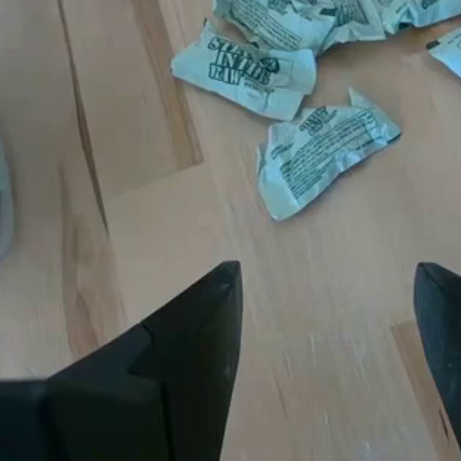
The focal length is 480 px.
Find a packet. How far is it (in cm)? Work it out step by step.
Location: (313, 148)
Endpoints: (259, 187), (372, 103)
Size in the image = √((372 - 259)² + (187 - 103)²) = 141 px
True size ≈ 5.1 cm
Distance = focal length · true size / size in the image = 480 · 5.1 / 141 = 17.4 cm
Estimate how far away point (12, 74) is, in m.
0.209
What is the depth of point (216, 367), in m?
0.081
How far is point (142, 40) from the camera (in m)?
0.204
